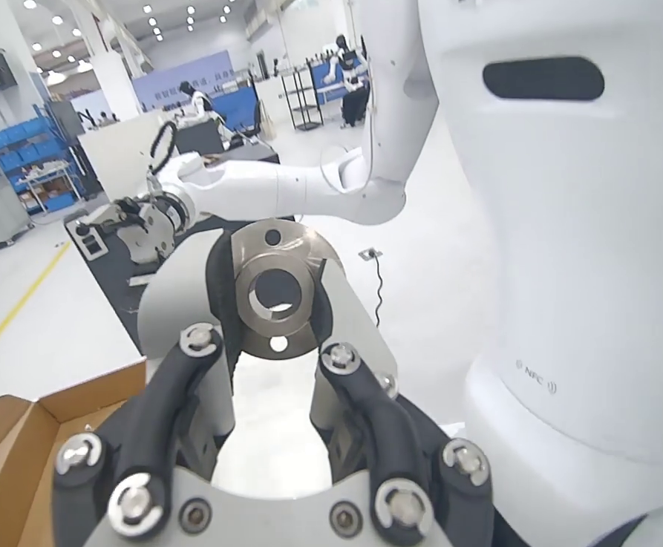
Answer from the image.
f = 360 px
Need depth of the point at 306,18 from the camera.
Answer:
260 in.
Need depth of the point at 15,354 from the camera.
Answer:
80 in.
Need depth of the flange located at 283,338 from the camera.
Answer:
5 in.
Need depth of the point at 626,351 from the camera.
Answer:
9 in.
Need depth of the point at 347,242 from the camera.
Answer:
100 in.
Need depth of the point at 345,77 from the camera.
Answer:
225 in.
